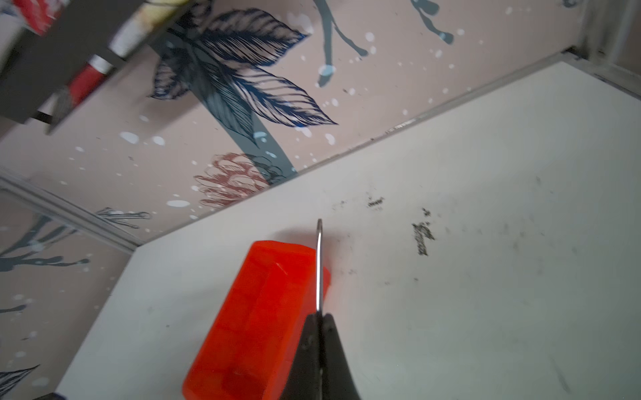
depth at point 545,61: 388mm
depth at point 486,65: 405mm
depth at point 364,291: 299mm
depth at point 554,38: 373mm
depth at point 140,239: 761mm
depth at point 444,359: 223mm
